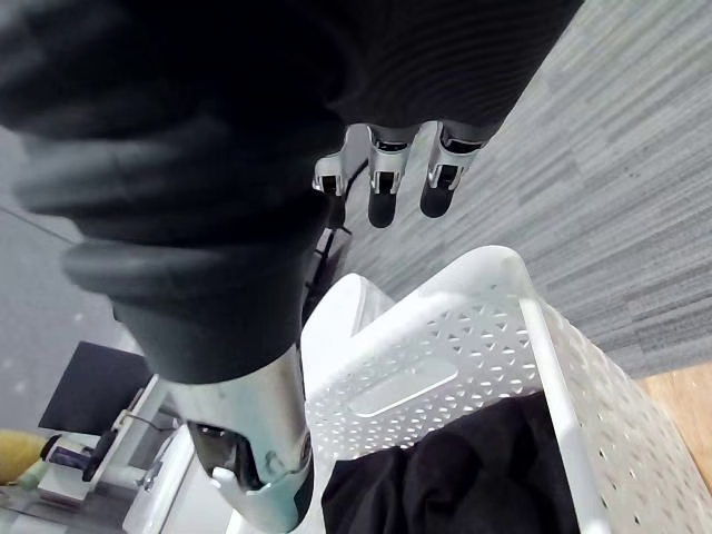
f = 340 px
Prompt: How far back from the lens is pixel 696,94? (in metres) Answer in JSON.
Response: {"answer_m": 0.70}

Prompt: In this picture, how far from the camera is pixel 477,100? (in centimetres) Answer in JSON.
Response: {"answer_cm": 6}

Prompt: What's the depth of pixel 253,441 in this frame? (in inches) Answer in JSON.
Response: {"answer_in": 3}

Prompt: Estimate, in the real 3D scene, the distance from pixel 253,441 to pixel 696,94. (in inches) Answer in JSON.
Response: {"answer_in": 43}

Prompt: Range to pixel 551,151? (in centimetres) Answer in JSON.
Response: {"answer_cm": 102}

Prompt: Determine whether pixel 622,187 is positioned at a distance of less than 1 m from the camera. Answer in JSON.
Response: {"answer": true}

